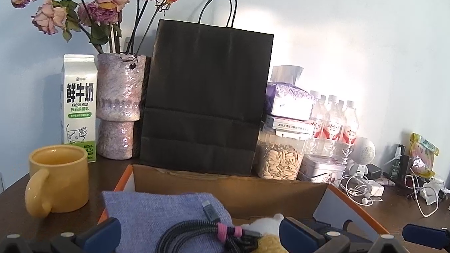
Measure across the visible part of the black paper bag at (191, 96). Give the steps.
Real span ≈ 25.0 cm
Edges: (147, 90), (263, 107)
Span in pixels = √((263 − 147)² + (107 − 90)²) = 117 px
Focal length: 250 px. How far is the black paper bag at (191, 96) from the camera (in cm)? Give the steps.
Depth = focal length × real span / span in pixels = 250 × 25.0 / 117 = 53.4 cm
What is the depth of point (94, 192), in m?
0.391
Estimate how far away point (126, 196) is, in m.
0.240
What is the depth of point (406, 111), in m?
0.630
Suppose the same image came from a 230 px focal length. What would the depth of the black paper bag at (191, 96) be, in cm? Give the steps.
Depth = focal length × real span / span in pixels = 230 × 25.0 / 117 = 49.1 cm
